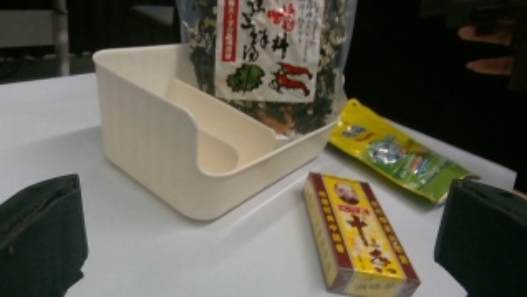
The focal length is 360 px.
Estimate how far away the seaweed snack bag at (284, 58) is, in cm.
35.3
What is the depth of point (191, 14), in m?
0.330
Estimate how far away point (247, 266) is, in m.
0.251
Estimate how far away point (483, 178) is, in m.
0.458
